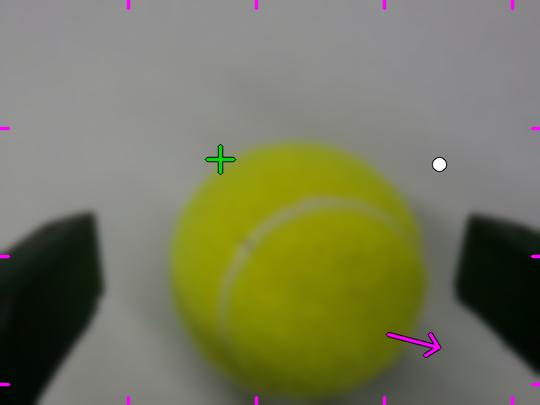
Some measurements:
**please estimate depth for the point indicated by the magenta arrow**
12.7 centimetres.

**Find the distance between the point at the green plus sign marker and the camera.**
15.4 centimetres.

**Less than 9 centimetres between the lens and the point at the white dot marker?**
No.

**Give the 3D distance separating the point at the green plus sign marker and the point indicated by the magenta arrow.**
10.6 centimetres.

